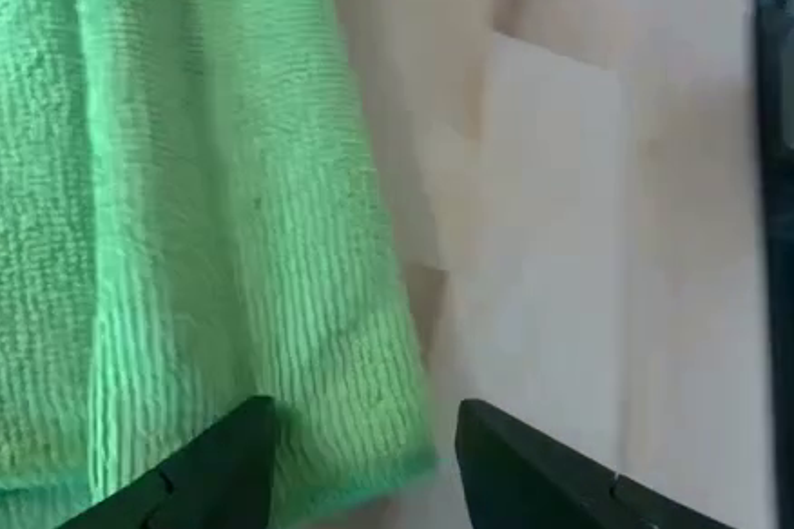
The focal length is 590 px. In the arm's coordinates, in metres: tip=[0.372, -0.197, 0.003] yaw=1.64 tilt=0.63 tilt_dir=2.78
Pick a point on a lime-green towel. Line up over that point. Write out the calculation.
Lime-green towel: pixel (67, 236)
Where the gripper would land: (378, 428)
Gap right in the image ≈ -0.058 m
Gap up in the image ≈ 0.036 m
Image right, in the arm's axes = (cos(yaw), sin(yaw)) = (cos(1.64), sin(1.64)) = (-0.069, 0.998)
Image up, in the arm's axes = (-sin(yaw), cos(yaw)) = (-0.998, -0.069)
Move = gap right × image right + gap up × image up = -0.058 × (-0.069, 0.998) + 0.036 × (-0.998, -0.069) = (-0.032, -0.060) m
New position = tip + move = (0.372, -0.197) + (-0.032, -0.060) = (0.340, -0.257) m
Length of the move = √((-0.032)² + (-0.060)²) = 0.068 m
Lined up already (within 0.02 m)? 0.068 ≥ 0.02, so no
